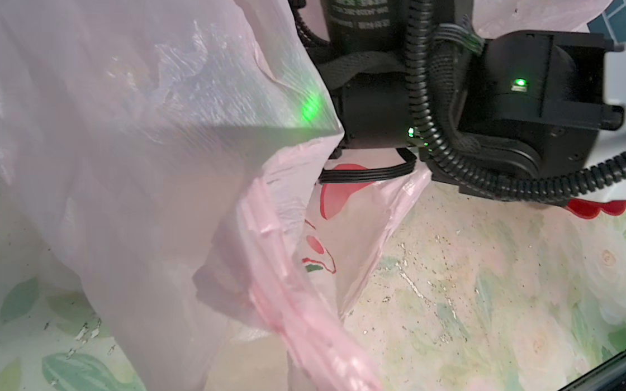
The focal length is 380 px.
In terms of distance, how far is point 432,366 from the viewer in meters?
0.345

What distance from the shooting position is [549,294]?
0.427m

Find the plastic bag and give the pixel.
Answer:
(74, 68)

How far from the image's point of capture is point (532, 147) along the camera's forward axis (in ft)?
0.531

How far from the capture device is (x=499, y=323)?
0.388m

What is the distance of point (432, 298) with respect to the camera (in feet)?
1.206

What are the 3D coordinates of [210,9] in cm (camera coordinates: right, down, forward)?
(-3.1, -5.4, 12.3)

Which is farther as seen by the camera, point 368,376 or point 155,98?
point 155,98

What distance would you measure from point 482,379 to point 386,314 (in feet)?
0.415

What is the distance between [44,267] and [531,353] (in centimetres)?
45.4

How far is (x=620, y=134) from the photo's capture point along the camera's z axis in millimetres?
149

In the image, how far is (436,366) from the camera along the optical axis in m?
0.348

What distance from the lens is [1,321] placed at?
0.260m

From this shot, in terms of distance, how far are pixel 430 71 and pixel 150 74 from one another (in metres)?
0.106

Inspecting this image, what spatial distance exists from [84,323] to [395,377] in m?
0.244

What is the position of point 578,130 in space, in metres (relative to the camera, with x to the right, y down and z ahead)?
(0.117, -0.026, 0.151)

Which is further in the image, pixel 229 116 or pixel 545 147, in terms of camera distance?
pixel 545 147

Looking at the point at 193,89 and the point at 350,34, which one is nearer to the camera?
the point at 193,89
